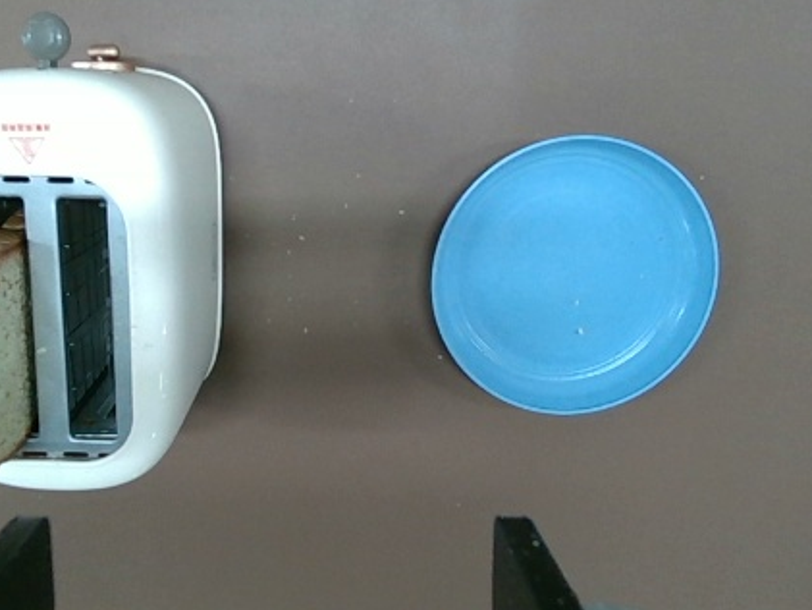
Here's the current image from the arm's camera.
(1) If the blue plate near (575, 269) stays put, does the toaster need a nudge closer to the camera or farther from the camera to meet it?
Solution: farther
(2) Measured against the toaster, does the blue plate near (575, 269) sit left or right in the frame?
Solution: right
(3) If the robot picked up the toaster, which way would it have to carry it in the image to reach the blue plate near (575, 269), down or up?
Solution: down
